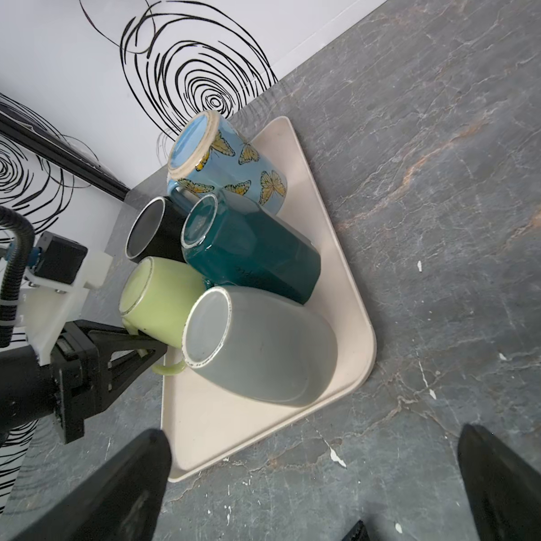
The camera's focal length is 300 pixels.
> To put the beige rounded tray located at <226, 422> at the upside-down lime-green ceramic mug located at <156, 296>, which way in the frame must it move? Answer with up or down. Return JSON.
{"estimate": "up"}
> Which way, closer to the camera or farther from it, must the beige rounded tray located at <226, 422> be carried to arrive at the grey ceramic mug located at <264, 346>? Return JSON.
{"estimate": "closer"}
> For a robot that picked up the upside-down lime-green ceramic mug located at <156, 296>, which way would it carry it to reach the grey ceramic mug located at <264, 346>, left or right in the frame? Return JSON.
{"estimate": "right"}
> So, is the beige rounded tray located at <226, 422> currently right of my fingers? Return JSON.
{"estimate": false}
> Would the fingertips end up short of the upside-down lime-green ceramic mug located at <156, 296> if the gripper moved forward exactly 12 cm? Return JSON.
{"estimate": true}
